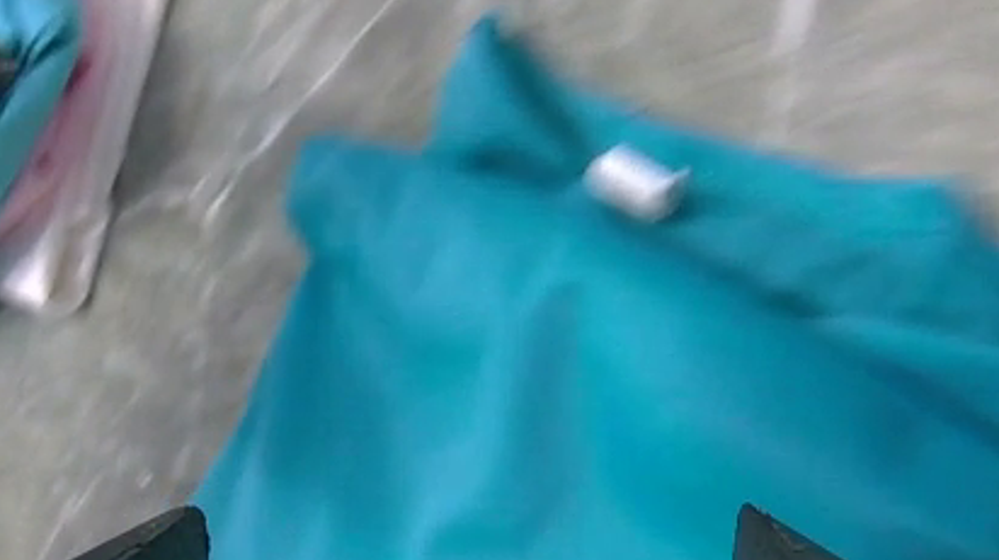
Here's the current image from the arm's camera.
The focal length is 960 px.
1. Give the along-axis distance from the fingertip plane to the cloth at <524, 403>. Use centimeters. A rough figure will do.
about 8 cm
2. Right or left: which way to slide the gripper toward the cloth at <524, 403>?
right
